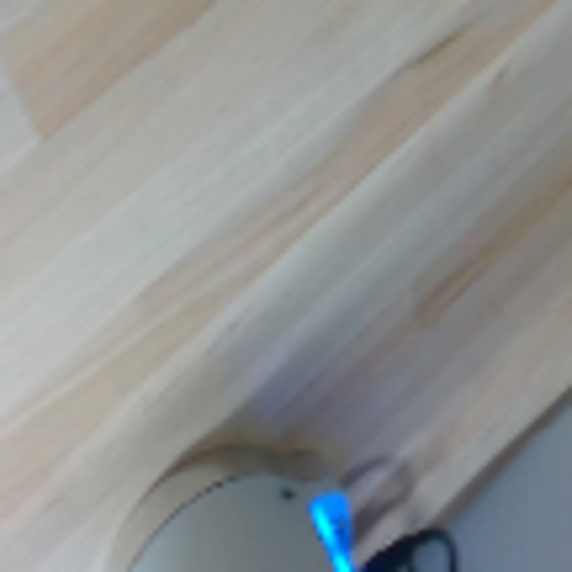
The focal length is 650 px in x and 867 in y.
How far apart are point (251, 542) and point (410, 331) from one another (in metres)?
0.138

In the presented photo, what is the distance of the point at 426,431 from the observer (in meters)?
0.454

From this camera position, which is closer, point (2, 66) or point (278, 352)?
point (2, 66)

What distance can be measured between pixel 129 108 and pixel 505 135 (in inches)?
8.26

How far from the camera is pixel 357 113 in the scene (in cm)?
32.2

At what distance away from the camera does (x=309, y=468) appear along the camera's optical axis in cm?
41.6

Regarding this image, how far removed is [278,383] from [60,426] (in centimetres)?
11.7

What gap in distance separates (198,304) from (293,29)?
110mm

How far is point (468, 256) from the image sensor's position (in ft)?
1.298

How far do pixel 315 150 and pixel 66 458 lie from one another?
0.167 m

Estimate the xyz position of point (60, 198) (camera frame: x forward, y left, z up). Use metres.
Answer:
(0.280, 0.094, 0.027)

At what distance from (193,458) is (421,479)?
189mm

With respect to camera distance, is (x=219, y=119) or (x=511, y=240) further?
(x=511, y=240)

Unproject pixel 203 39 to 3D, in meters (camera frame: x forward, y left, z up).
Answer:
(0.280, 0.035, 0.078)

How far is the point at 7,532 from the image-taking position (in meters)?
0.331

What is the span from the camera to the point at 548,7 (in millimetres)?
345

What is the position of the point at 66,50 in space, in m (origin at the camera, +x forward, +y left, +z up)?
(0.259, 0.085, 0.068)

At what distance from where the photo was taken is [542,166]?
391mm

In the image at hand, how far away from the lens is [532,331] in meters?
0.458

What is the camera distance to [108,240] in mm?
296

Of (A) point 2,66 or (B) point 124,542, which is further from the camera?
(B) point 124,542
